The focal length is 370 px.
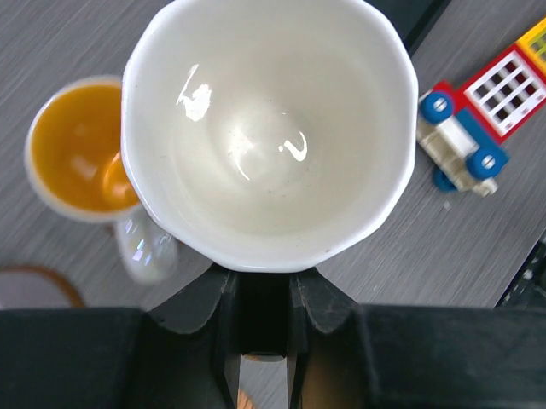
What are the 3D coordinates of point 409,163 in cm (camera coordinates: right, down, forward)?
(3.6, -1.1, 9.8)

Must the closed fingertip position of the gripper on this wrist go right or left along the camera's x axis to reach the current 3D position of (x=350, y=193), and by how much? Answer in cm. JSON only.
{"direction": "right", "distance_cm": 2.7}

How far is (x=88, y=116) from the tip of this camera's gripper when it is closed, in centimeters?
16.4

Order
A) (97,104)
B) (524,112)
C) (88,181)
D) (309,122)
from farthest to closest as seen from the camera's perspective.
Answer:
(524,112)
(88,181)
(97,104)
(309,122)

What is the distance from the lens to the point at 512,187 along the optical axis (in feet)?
1.252

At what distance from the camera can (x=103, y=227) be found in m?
0.334

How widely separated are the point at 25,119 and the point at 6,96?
2.9cm

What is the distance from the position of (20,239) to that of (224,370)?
12.68 inches

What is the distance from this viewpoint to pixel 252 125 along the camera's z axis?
123mm

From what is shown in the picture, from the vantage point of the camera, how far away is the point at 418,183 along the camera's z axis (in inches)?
14.63

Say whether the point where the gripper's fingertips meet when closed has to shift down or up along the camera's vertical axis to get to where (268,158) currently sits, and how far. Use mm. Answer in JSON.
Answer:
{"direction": "up", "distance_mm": 34}

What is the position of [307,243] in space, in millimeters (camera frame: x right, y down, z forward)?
(10, 11, 106)

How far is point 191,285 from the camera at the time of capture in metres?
0.097

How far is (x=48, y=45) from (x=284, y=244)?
369mm

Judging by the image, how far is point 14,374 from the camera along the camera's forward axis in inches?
1.18

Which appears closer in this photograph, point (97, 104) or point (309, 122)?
point (309, 122)

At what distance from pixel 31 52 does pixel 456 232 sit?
45.2 cm

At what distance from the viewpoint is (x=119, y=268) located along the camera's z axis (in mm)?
331

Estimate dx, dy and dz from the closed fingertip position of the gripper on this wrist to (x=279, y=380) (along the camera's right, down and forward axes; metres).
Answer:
(0.010, 0.141, 0.184)

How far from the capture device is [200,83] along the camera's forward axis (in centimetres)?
11.0

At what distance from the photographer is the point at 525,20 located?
409mm

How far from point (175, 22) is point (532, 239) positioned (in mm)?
413

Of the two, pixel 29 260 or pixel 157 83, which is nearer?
pixel 157 83

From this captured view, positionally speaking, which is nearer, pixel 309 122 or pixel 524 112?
pixel 309 122

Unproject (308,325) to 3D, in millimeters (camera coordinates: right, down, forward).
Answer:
(7, 26, 78)

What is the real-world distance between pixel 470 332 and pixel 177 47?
9.7cm

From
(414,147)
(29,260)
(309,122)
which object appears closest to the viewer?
(414,147)
